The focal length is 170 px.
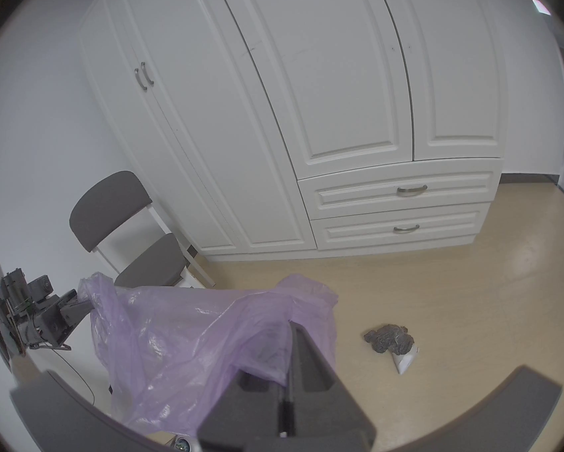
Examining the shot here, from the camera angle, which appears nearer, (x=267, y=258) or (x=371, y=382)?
(x=371, y=382)

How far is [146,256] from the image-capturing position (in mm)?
599

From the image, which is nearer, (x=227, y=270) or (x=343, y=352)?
(x=343, y=352)

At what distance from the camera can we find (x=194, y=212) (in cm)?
83.9

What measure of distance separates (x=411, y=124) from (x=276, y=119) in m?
0.41

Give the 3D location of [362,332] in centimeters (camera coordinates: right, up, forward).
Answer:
(29.6, -38.2, 52.2)

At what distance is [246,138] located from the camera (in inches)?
21.38

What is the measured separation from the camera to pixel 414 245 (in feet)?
2.18

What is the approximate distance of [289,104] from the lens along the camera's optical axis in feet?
1.47

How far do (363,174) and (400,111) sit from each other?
22.3 centimetres

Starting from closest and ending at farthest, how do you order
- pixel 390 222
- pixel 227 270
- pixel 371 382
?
pixel 371 382 < pixel 390 222 < pixel 227 270

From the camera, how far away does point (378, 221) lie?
62.9 centimetres

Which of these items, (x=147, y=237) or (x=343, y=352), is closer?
(x=343, y=352)

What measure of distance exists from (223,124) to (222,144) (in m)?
0.07

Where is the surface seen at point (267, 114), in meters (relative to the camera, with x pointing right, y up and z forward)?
(-0.045, 0.342, 0.477)

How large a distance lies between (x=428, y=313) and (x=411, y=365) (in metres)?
0.20

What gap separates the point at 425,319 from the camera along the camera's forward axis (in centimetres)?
45.8

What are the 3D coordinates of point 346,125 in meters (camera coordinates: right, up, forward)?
(0.190, 0.296, 0.451)

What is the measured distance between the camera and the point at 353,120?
17.13 inches

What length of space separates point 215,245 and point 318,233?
613mm

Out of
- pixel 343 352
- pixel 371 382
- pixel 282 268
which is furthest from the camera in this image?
pixel 282 268

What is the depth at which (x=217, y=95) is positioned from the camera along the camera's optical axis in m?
0.46

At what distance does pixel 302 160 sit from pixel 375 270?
1.848 ft
